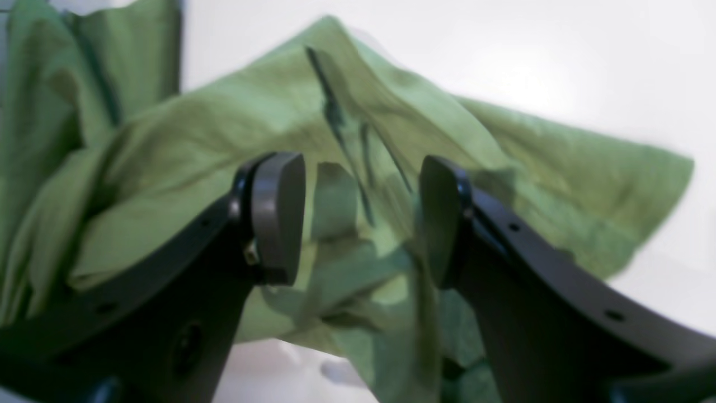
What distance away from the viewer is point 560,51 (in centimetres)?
12.4

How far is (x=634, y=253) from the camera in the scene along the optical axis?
0.387ft

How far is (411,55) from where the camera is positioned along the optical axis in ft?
0.479

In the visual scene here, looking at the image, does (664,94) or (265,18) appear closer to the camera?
(664,94)

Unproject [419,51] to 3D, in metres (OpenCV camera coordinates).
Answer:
(0.029, -0.071, 0.145)

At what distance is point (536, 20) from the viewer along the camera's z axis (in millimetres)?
126

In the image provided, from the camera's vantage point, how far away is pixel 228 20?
19.1cm

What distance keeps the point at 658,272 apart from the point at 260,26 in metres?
0.229

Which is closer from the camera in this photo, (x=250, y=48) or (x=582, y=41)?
(x=582, y=41)

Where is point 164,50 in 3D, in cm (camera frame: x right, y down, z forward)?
(-12.2, -9.5, 19.1)

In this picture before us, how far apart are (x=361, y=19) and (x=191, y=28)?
0.389ft

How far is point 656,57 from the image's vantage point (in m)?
0.112

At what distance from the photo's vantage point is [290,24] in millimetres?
174

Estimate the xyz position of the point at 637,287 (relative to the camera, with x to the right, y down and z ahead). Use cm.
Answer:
(11.0, 3.4, 11.9)

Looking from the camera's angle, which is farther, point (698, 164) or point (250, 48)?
point (250, 48)

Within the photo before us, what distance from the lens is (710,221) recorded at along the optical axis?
0.110 m

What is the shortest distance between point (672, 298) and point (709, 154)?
56 mm

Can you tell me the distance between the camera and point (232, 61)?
192 millimetres

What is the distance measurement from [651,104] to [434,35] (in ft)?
0.297

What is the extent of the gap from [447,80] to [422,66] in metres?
0.014
